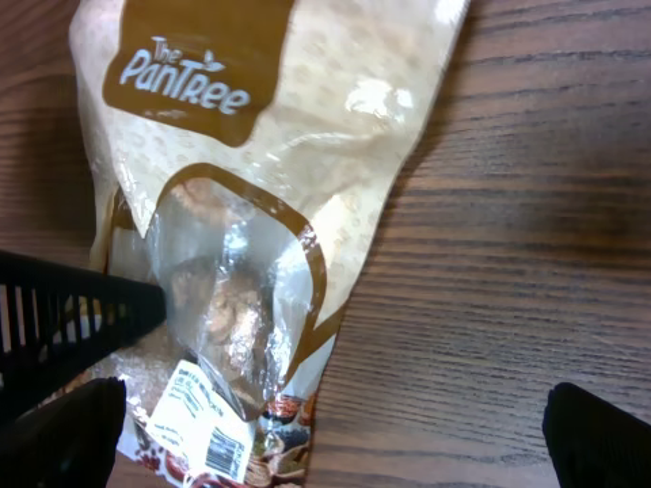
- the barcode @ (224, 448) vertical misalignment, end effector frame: Down 7.9 cm.
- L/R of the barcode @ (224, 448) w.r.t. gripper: Left.
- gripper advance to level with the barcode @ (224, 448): 5.5 cm.
